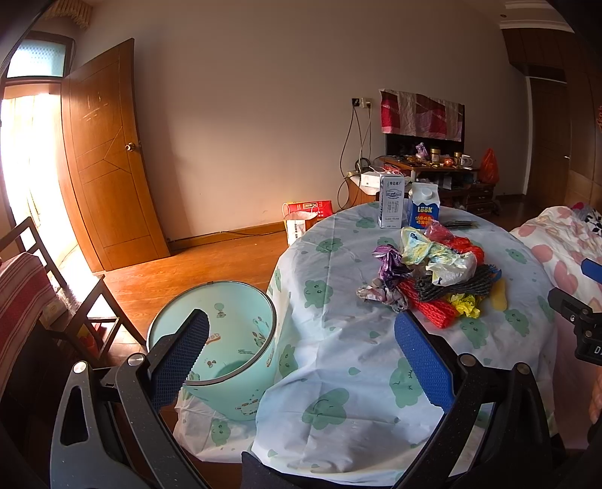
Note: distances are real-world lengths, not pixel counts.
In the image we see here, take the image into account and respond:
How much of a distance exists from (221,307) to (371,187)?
53.84 inches

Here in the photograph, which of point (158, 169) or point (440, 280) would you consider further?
point (158, 169)

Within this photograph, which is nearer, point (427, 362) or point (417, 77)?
point (427, 362)

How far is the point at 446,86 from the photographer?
1.513 meters

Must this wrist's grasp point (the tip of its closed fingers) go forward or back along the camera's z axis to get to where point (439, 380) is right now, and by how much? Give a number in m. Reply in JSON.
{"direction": "back", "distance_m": 0.067}

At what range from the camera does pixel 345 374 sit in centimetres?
24.3

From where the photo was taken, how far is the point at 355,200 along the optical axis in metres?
1.795

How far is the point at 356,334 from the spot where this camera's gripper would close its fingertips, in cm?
17.8

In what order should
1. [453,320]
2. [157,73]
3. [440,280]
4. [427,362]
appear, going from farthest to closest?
[157,73], [453,320], [440,280], [427,362]

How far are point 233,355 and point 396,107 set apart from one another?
188.8 centimetres

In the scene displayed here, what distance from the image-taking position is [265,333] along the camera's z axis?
43.6 centimetres

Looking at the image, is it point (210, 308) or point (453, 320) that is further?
point (210, 308)

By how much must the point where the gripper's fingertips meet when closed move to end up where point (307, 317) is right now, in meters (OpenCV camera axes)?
(0.010, 0.067, 0.198)

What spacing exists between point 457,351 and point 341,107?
6.058 ft

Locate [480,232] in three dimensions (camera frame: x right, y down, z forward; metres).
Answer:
(0.466, -0.039, 0.474)

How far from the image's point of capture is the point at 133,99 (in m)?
1.102

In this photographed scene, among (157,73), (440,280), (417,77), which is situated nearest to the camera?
(440,280)

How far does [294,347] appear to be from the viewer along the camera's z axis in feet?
1.046

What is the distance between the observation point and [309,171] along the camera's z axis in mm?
1799

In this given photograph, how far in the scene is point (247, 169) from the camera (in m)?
1.703

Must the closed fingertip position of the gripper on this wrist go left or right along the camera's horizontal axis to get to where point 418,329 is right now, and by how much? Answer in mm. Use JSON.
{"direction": "right", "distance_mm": 51}

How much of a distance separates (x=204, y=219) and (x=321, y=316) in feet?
5.726

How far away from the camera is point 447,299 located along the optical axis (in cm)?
28.9

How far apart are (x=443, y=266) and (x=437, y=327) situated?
8.7cm

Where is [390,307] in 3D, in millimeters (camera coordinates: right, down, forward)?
(132, 89, 319)

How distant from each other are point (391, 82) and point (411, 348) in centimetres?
214.0

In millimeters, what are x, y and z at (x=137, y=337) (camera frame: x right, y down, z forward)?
(-874, 480, 946)
